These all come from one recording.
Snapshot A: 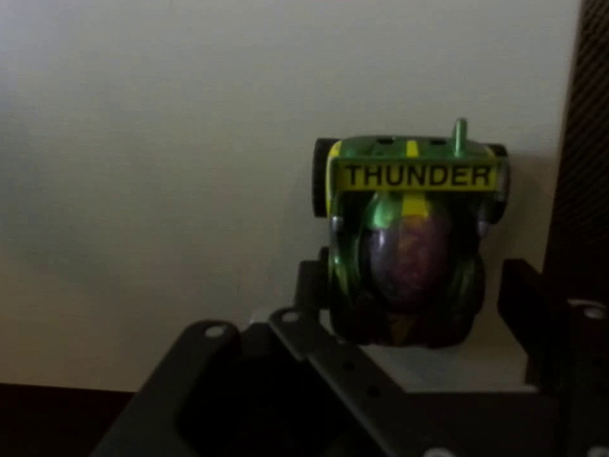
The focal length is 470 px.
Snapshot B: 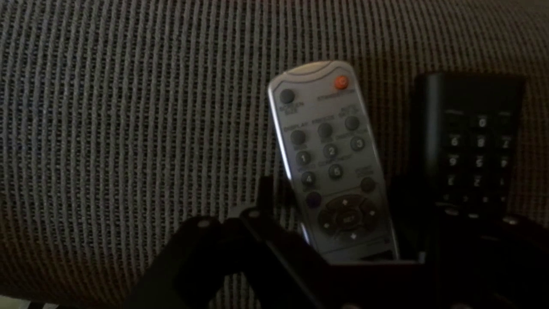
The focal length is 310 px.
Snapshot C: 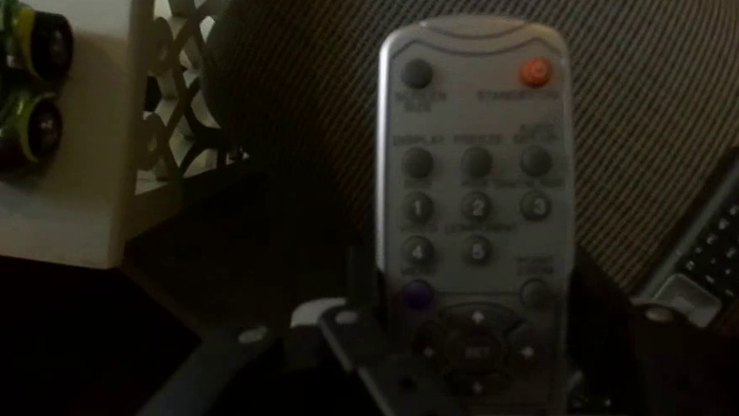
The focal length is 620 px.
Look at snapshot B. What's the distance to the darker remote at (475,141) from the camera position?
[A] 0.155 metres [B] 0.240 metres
A
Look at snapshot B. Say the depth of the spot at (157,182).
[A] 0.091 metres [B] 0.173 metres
B
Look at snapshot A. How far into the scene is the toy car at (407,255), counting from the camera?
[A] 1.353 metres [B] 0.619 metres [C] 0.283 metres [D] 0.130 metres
D
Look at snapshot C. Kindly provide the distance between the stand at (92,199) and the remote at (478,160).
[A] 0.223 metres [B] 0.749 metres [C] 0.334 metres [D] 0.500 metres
A
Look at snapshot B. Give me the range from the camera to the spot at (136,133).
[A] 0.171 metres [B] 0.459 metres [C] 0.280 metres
A
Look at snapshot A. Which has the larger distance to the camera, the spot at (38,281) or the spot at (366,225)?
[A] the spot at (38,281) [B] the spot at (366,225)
A
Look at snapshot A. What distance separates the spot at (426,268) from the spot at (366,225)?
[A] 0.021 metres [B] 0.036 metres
A
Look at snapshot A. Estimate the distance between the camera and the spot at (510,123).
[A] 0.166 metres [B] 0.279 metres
A
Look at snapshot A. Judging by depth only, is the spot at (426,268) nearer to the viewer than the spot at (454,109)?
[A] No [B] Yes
B
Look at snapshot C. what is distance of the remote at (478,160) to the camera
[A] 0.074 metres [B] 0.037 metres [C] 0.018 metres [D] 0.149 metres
D
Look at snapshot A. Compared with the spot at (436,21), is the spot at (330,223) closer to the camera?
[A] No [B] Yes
B
